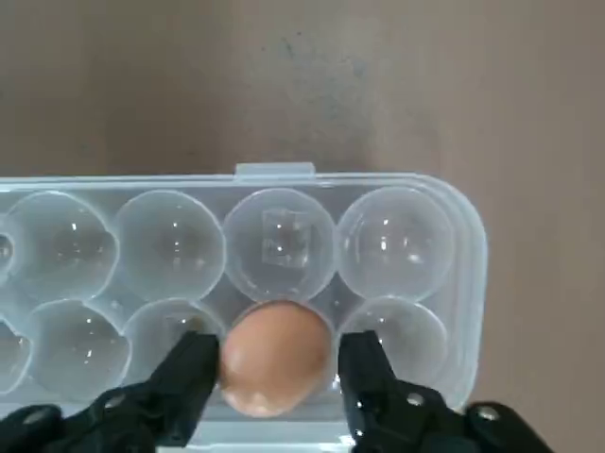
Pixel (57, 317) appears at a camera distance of 16.8 centimeters.
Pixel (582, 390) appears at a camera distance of 18.8 centimeters.
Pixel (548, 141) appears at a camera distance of 16.9 centimeters.
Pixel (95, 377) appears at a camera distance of 17.3 centimeters.
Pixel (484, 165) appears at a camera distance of 17.2 centimeters.
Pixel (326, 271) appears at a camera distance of 16.0 centimeters.
